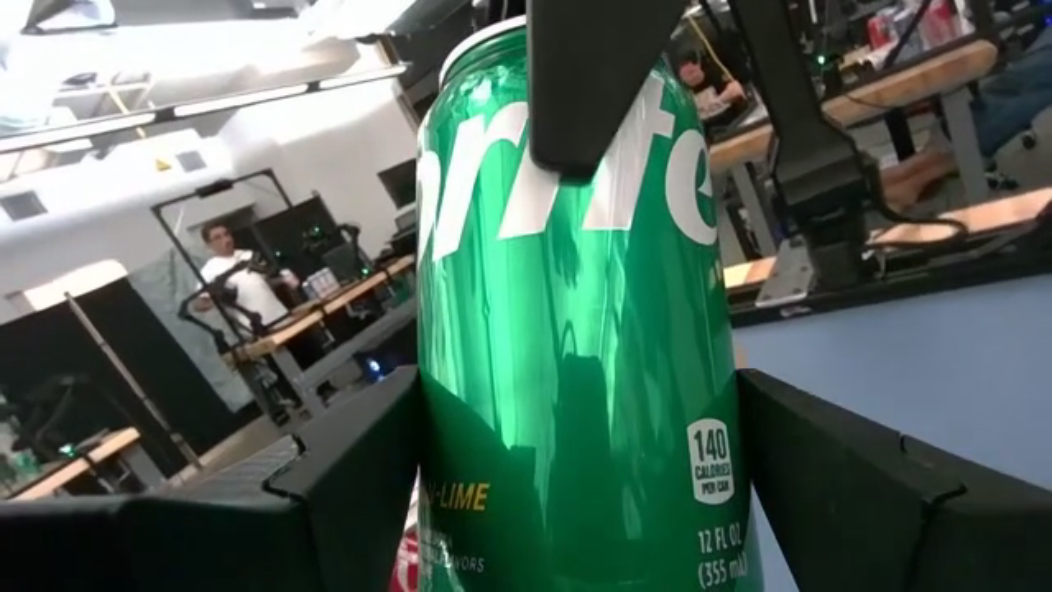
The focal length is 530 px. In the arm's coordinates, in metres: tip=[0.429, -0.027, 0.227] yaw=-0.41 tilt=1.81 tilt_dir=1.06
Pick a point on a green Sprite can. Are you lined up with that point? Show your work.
Green Sprite can: pixel (585, 482)
Where the gripper would land, going straight down: (579, 393)
Offset right in the picture ≈ -0.004 m
Offset up in the picture ≈ -0.027 m
Picture right, in the arm's axes = (cos(yaw), sin(yaw)) = (cos(-0.41), sin(-0.41)) = (0.917, -0.399)
Picture up, in the arm's axes = (-sin(yaw), cos(yaw)) = (0.399, 0.917)
Move = offset right × picture right + offset up × picture up = -0.004 × (0.917, -0.399) + (-0.027) × (0.399, 0.917) = (-0.014, -0.023) m
Target = tip + move = (0.429, -0.027) + (-0.014, -0.023) = (0.415, -0.050) m
Distance to move = √((-0.014)² + (-0.023)²) = 0.027 m
Lined up (within 0.02 m)? 0.027 ≥ 0.02, so no
